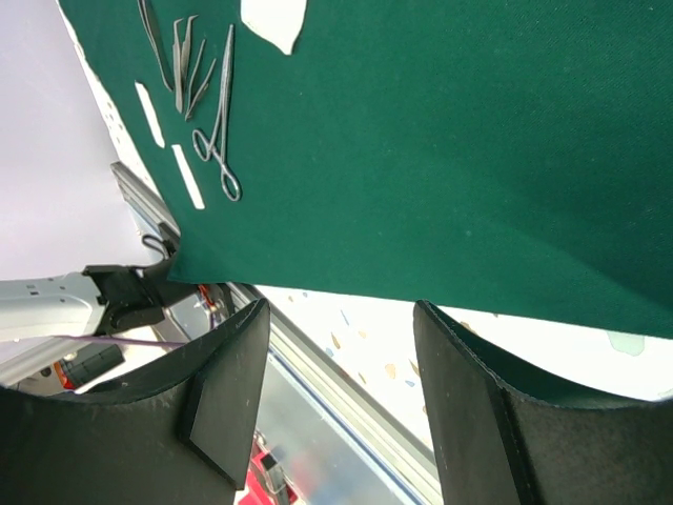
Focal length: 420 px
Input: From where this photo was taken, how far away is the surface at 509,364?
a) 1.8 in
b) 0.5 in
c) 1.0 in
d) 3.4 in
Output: d
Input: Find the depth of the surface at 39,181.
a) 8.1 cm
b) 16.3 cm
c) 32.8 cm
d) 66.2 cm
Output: d
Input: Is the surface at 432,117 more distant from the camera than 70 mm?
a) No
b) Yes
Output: b
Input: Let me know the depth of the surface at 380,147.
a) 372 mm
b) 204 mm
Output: b
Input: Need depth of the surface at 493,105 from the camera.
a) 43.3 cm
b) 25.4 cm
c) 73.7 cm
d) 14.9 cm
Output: d
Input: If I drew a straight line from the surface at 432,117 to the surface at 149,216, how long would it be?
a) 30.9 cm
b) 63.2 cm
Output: b
